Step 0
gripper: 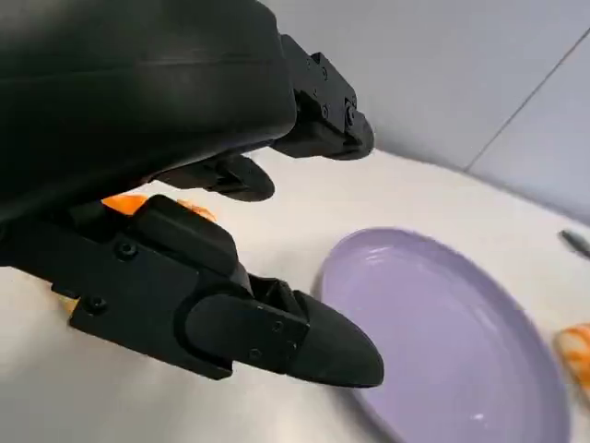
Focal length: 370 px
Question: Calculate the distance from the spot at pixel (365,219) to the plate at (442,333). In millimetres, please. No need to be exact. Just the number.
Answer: 137

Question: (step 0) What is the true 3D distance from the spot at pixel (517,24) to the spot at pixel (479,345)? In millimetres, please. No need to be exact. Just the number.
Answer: 392

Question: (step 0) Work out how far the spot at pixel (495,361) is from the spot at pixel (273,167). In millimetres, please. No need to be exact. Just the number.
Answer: 271

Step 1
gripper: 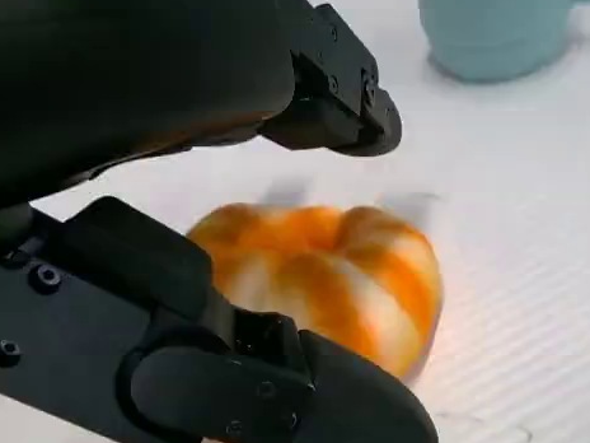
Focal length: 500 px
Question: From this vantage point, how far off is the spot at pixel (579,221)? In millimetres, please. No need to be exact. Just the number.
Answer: 188

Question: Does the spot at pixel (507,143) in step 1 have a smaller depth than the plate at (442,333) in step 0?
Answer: Yes

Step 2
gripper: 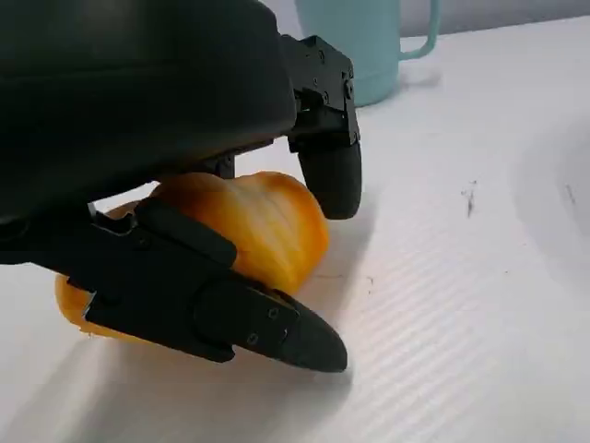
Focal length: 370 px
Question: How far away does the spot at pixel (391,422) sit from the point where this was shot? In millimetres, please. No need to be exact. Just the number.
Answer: 107

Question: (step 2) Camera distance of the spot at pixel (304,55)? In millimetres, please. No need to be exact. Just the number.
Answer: 118

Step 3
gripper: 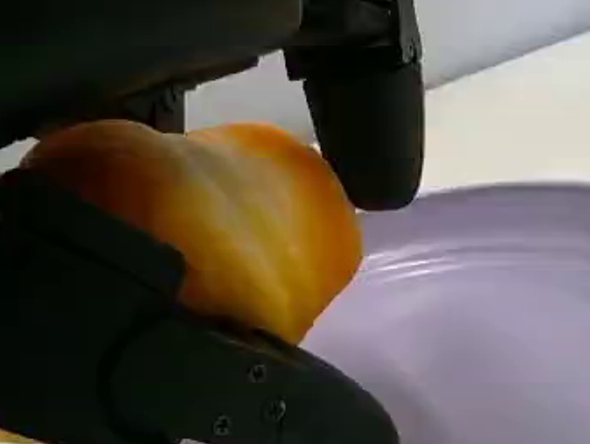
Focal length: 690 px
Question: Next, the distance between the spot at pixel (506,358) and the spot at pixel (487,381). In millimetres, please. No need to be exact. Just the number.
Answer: 11

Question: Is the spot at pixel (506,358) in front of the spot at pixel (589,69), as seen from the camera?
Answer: Yes

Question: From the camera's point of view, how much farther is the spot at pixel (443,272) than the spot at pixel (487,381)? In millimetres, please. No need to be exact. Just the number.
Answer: 64

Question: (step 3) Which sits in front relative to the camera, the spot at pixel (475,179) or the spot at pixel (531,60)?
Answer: spot at pixel (475,179)

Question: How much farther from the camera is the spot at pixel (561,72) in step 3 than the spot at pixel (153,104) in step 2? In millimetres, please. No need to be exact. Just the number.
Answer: 406

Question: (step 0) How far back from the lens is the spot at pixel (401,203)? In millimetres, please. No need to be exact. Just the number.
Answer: 440

